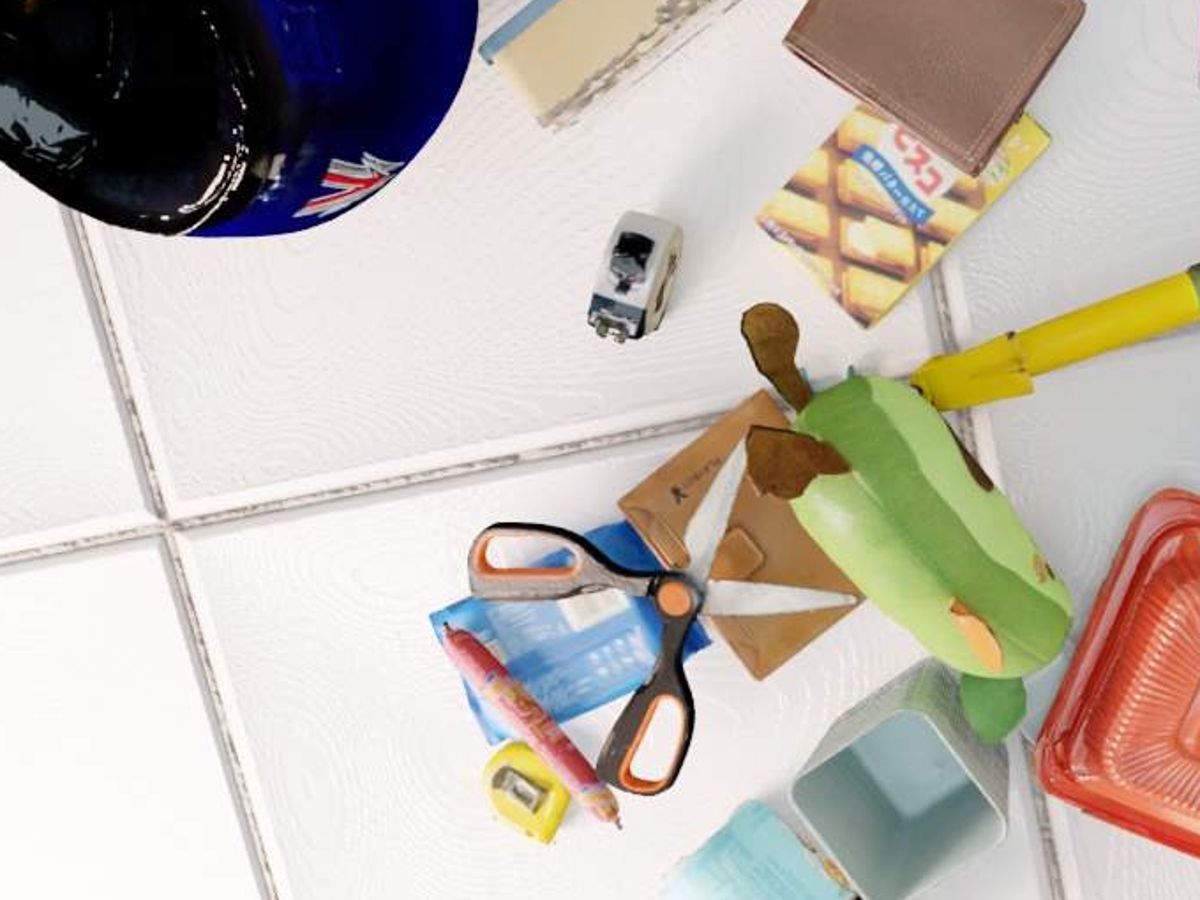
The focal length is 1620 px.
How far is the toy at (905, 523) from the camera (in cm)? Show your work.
Opposite edges: (742, 318), (1052, 664)
Real size across the line of sight ≈ 23.1 cm
Size in the image = √((1052 - 742)² + (664 - 318)²) = 465 px
Distance = focal length × real size / size in the image = 1620 × 23.1 / 465 = 80.5 cm
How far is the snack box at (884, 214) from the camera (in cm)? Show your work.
Opposite edges: (1028, 113), (839, 306)
Real size across the line of sight ≈ 14.3 cm
Size in the image = √((1028 - 839)² + (306 - 113)²) = 270 px
Distance = focal length × real size / size in the image = 1620 × 14.3 / 270 = 85.8 cm
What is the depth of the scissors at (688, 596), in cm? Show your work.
Opposite edges: (595, 774), (858, 595)
Real size across the line of sight ≈ 17.2 cm
Size in the image = √((858 - 595)² + (774 - 595)²) = 318 px
Distance = focal length × real size / size in the image = 1620 × 17.2 / 318 = 87.6 cm
